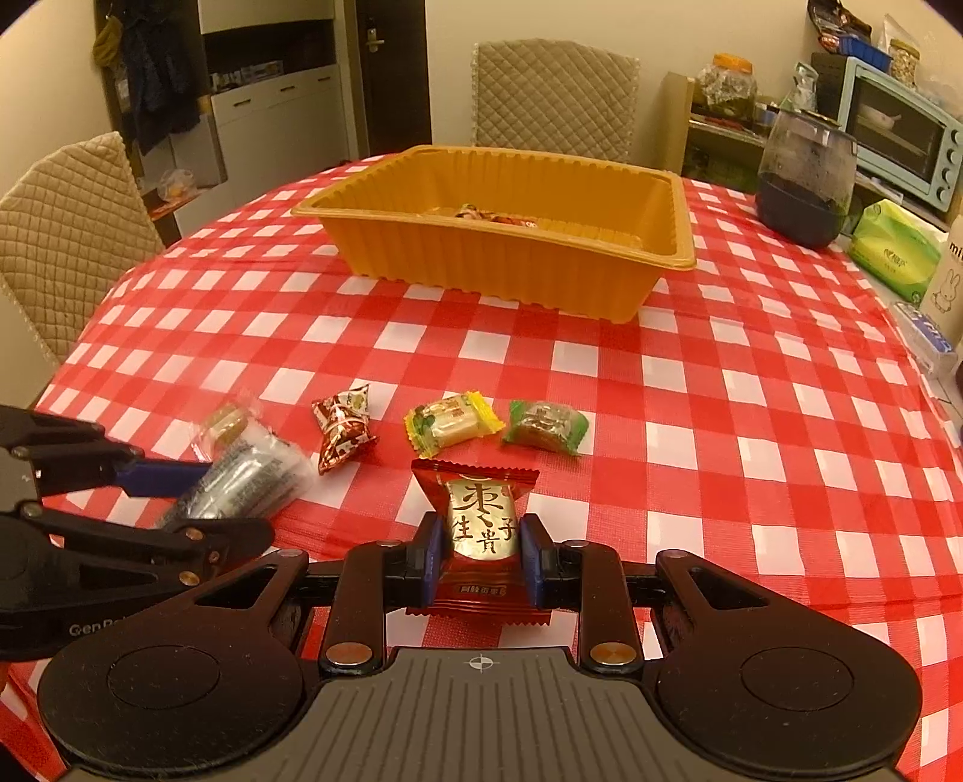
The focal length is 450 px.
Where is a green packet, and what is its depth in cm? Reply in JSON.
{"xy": [540, 424], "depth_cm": 21.1}
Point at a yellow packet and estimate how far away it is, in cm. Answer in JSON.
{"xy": [439, 424], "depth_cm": 21.6}
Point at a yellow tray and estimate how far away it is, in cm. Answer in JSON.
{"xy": [613, 224], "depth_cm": 38.6}
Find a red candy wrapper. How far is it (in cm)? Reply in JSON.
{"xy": [476, 500], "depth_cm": 14.1}
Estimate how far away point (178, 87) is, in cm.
131.5
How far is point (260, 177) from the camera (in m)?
2.055
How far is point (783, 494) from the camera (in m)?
0.193
